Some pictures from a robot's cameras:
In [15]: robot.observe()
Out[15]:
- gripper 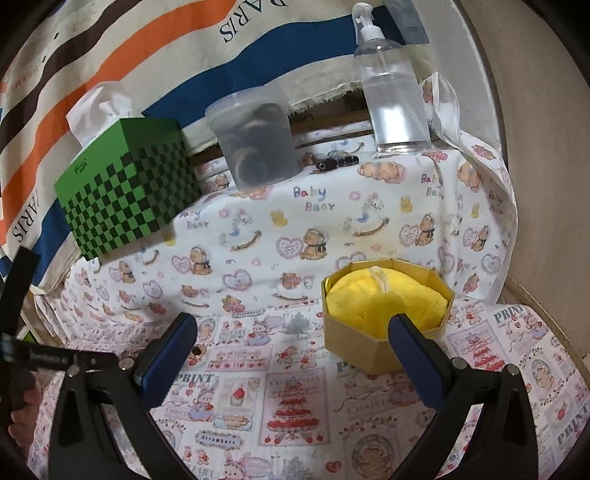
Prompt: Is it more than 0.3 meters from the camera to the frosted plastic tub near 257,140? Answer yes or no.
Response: no

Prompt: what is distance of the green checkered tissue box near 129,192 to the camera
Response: 0.185 meters

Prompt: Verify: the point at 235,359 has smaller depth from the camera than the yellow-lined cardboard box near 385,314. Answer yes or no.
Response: no

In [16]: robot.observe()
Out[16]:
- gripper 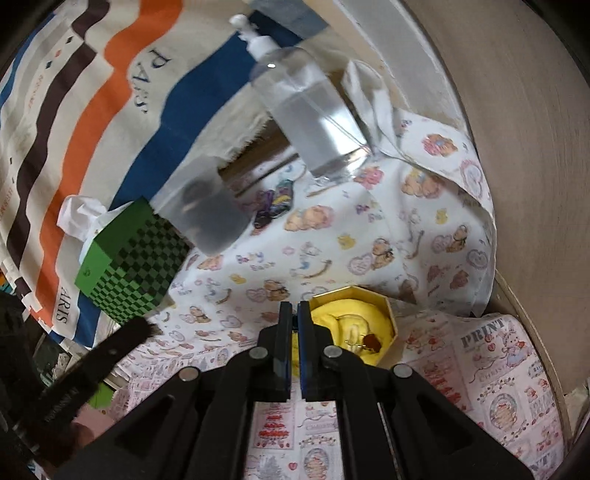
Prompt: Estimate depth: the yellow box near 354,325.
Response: 0.229 meters

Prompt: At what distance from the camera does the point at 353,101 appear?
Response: 0.164 meters

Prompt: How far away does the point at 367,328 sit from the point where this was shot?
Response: 0.214 meters

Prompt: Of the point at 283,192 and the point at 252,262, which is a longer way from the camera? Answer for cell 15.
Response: the point at 252,262

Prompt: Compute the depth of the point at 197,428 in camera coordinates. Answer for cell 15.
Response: 0.136 meters

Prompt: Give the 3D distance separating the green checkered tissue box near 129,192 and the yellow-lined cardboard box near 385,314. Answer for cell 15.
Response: 0.265 meters

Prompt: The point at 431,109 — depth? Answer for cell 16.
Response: 0.172 meters

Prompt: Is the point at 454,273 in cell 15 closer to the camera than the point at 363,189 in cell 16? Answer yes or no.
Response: no

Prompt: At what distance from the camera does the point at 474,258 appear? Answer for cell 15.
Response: 0.232 meters

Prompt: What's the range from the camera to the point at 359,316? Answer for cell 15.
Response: 0.177 meters

